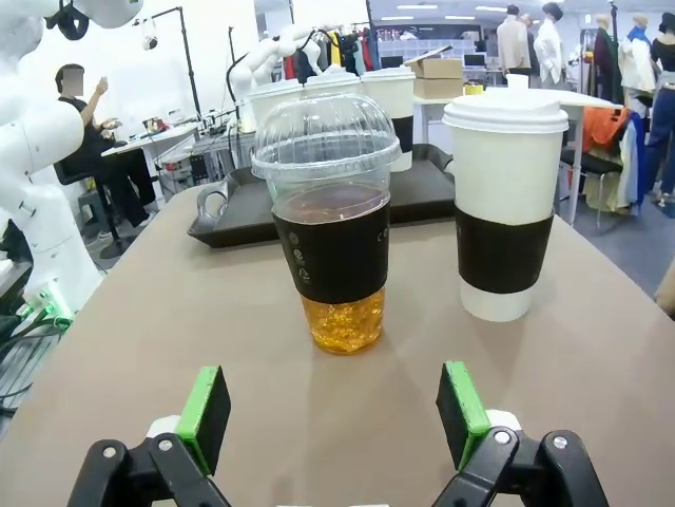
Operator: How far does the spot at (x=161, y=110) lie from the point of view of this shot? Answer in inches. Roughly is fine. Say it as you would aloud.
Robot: Eighty-four inches.
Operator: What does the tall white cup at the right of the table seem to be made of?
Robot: Paper, with a plastic lid
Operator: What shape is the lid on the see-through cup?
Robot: A rounded dome
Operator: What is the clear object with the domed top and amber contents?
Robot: It is a lidded cup with a drink in it.
